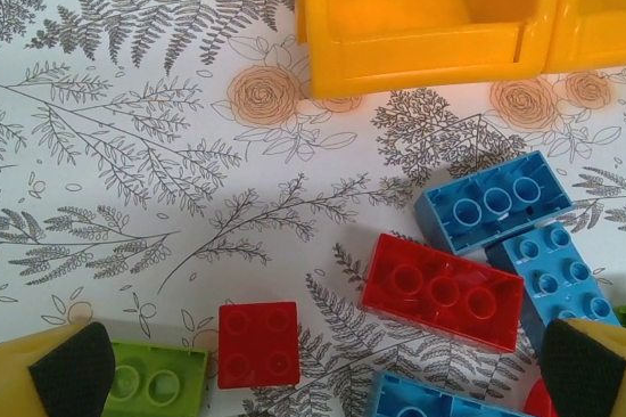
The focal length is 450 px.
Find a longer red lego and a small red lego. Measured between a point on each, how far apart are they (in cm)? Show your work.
Longer red lego: pixel (444, 292), depth: about 18.7 cm
Small red lego: pixel (256, 344), depth: about 17.3 cm
Gap across the image: about 7.9 cm
Depth gap = 18.7 - 17.3 = 1.4 cm
Distance = sqrt(gap across the image^2 + depth gap^2) = sqrt(7.9^2 + 1.4^2) = 8.0 cm
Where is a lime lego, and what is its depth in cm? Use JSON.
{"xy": [154, 389], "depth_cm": 17.6}
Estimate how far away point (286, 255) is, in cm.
20.9
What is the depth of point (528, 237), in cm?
20.0
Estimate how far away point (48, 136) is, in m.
0.227
